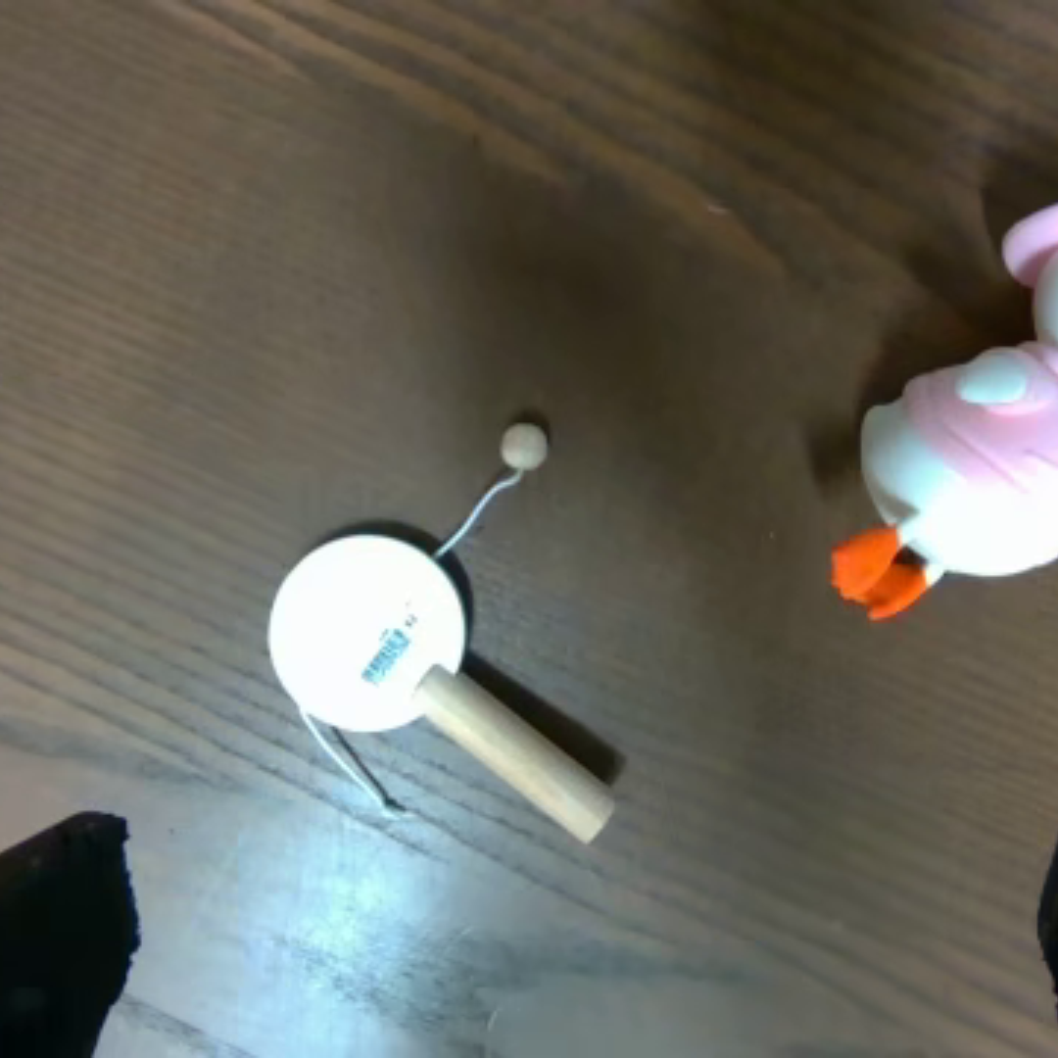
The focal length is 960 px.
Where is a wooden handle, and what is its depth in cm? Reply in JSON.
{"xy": [471, 718], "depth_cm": 24.3}
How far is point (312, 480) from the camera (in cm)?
25.2
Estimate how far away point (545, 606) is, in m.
0.26
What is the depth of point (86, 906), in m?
0.09
